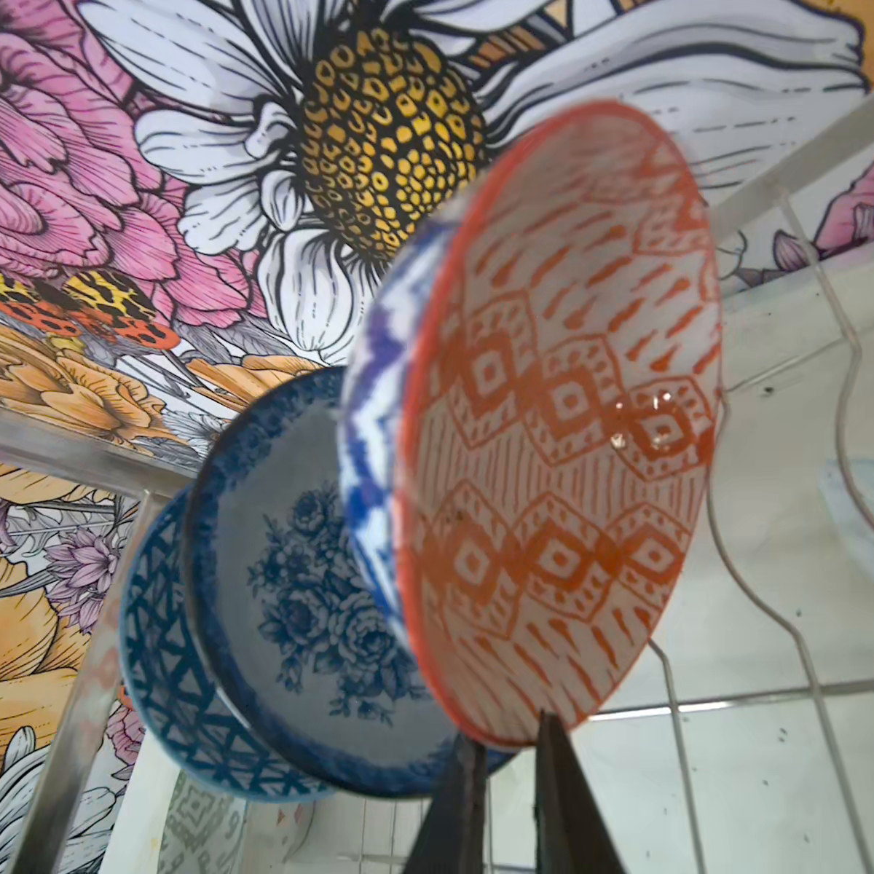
How should the TCP move vertically in its camera image, up or down, to point straight at the blue bowl located at (224, 757)? -> down
How far is the blue bowl located at (224, 757) laterally from where the fingertips are, in cm? -> 8.2 to the left
depth of the blue bowl located at (224, 757)
[cm] -> 14.3
